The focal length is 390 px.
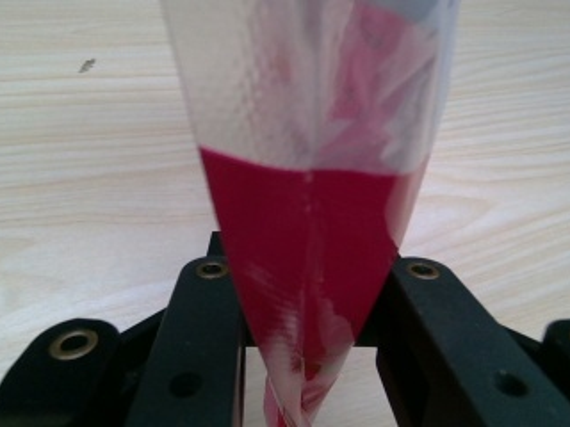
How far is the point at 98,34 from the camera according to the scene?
0.785 feet

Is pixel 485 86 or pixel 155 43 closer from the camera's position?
pixel 155 43

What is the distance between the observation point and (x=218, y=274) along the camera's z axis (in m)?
0.077

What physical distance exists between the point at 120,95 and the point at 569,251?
0.790 feet

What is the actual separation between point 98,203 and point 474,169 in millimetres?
192

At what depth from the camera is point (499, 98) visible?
265mm

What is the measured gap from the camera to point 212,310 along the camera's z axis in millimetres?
66

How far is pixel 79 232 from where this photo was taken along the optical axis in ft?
0.499

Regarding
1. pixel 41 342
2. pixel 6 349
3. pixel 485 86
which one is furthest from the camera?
pixel 485 86

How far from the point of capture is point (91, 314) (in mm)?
133

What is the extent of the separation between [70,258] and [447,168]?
7.40 inches

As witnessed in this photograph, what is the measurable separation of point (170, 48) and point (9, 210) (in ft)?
0.466

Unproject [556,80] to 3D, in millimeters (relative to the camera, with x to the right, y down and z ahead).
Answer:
(201, -98, 293)

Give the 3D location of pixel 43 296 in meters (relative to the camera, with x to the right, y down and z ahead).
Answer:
(-0.086, 0.030, 0.134)

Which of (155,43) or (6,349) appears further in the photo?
(155,43)

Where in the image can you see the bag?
(310, 178)

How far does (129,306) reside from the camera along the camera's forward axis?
137 millimetres

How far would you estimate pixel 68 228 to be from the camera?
0.499 feet
